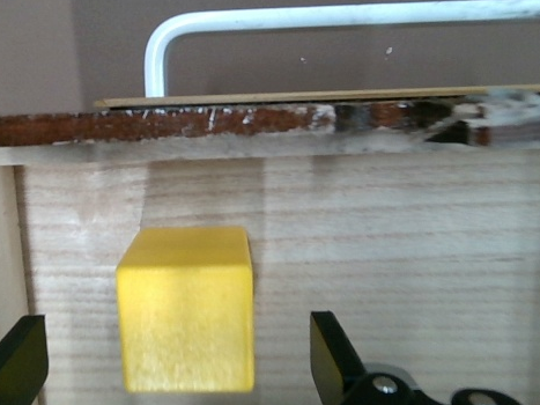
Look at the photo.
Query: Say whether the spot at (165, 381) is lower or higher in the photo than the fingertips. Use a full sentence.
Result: In the photo, the spot at (165, 381) appears lower than the fingertips.
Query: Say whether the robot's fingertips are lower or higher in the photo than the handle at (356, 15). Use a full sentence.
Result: The robot's fingertips are lower in the photo.
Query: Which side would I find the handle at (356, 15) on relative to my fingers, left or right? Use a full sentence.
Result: To line up with the handle at (356, 15), the gripper must shift right.
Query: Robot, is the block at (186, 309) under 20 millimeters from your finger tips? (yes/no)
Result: Yes
